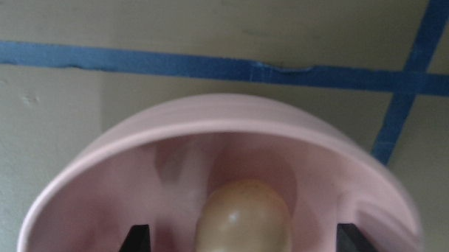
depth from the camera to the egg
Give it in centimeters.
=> 13.7 cm
